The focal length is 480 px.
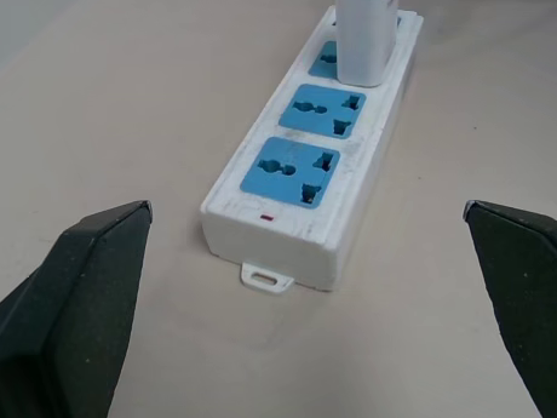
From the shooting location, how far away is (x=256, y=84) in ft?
0.908

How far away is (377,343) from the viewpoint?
0.174m

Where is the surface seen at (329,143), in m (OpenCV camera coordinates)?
(0.021, -0.027, 0.199)

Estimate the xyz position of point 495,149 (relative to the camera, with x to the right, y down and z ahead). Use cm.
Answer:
(10.5, -2.9, 23.3)

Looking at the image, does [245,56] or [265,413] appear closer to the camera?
[265,413]

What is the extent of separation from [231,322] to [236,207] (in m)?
0.043

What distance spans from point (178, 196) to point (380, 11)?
122 millimetres

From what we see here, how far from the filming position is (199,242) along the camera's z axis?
0.207 m

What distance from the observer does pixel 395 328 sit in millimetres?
177

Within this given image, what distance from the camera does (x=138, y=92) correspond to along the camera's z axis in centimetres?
27.8

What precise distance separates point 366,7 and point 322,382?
5.87 inches

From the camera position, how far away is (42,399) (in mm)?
62

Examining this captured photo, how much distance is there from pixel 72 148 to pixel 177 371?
0.463ft

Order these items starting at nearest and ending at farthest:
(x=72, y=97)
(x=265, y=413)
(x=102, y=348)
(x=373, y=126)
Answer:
(x=102, y=348)
(x=265, y=413)
(x=373, y=126)
(x=72, y=97)

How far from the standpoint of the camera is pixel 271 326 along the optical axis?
0.592 feet

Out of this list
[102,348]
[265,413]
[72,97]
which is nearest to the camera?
[102,348]

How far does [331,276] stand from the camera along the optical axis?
183mm

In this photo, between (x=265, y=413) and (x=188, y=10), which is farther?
(x=188, y=10)

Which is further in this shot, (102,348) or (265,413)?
(265,413)

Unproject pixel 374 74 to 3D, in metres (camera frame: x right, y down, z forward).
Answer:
(0.044, -0.062, 0.217)

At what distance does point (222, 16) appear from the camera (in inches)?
12.94

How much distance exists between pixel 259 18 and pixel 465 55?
0.448 feet

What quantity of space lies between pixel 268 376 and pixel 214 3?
27.6 centimetres
